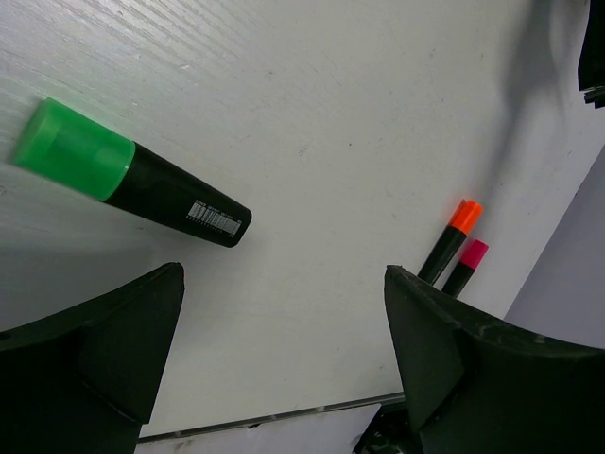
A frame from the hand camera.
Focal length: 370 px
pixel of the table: (284, 274)
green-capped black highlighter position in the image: (128, 175)
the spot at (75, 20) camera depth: 13cm.
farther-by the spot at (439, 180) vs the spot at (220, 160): 14cm.
